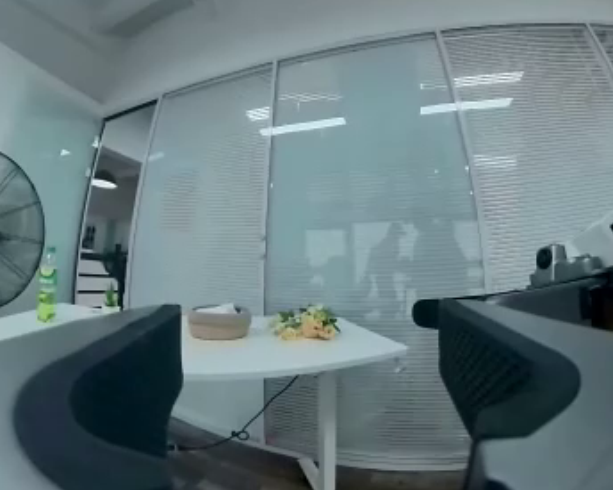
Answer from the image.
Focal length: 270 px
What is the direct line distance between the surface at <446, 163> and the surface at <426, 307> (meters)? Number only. 1.188
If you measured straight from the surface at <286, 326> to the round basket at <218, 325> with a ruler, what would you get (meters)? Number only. 0.214
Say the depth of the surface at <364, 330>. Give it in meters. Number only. 0.975
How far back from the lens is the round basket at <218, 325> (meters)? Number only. 0.851
